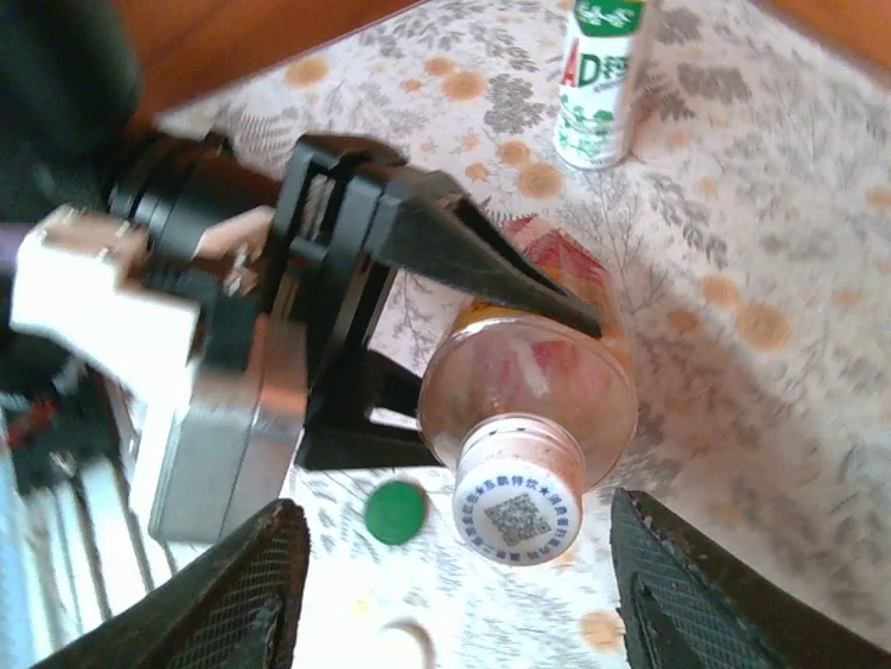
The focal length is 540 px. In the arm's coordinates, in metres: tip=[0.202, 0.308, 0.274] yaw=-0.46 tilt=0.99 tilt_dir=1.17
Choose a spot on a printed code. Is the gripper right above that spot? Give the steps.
Printed code: pixel (518, 521)
Where the gripper would land: (469, 548)
Offset right in the picture ≈ 0.011 m
Offset up in the picture ≈ 0.004 m
Picture right, in the arm's axes = (cos(yaw), sin(yaw)) = (cos(-0.46), sin(-0.46)) = (0.896, -0.444)
Picture up, in the arm's axes = (-sin(yaw), cos(yaw)) = (0.444, 0.896)
Move = offset right × picture right + offset up × picture up = 0.011 × (0.896, -0.444) + 0.004 × (0.444, 0.896) = (0.012, -0.001) m
New position = tip + move = (0.202, 0.308) + (0.012, -0.001) = (0.214, 0.307) m
Length of the move = √(0.012² + (-0.001)²) = 0.012 m
Lined up (within 0.02 m)? 0.012 < 0.02, so yes
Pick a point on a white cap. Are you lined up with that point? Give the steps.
White cap: pixel (521, 466)
Where the gripper would land: (469, 548)
Offset right in the picture ≈ 0.012 m
Offset up in the picture ≈ 0.014 m
Picture right, in the arm's axes = (cos(yaw), sin(yaw)) = (cos(-0.46), sin(-0.46)) = (0.896, -0.444)
Picture up, in the arm's axes = (-sin(yaw), cos(yaw)) = (0.444, 0.896)
Move = offset right × picture right + offset up × picture up = 0.012 × (0.896, -0.444) + 0.014 × (0.444, 0.896) = (0.017, 0.007) m
New position = tip + move = (0.202, 0.308) + (0.017, 0.007) = (0.219, 0.315) m
Length of the move = √(0.017² + 0.007²) = 0.018 m
Lined up (within 0.02 m)? 0.018 < 0.02, so yes
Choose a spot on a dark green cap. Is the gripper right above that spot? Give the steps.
Dark green cap: pixel (394, 508)
Where the gripper would land: (469, 548)
Offset right in the picture ≈ -0.062 m
Offset up in the picture ≈ 0.061 m
Picture right, in the arm's axes = (cos(yaw), sin(yaw)) = (cos(-0.46), sin(-0.46)) = (0.896, -0.444)
Picture up, in the arm's axes = (-sin(yaw), cos(yaw)) = (0.444, 0.896)
Move = offset right × picture right + offset up × picture up = -0.062 × (0.896, -0.444) + 0.061 × (0.444, 0.896) = (-0.028, 0.082) m
New position = tip + move = (0.202, 0.308) + (-0.028, 0.082) = (0.174, 0.390) m
Length of the move = √((-0.028)² + 0.082²) = 0.087 m
Lined up (within 0.02 m)? 0.087 ≥ 0.02, so no
